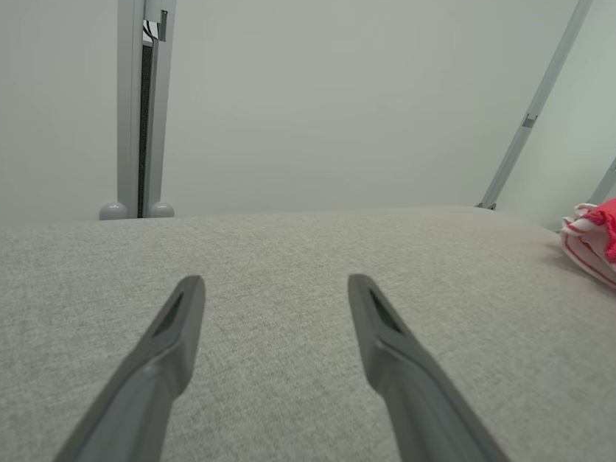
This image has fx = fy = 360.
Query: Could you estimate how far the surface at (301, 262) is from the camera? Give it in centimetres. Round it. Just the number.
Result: 22
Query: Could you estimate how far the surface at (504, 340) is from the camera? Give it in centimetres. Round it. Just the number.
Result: 19
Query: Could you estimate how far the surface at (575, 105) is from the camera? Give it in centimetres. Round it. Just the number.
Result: 103
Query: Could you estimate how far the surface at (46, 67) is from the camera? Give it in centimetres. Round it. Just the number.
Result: 40
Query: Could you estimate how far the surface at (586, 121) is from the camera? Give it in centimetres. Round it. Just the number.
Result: 103
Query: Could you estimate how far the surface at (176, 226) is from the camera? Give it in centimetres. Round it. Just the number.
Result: 24
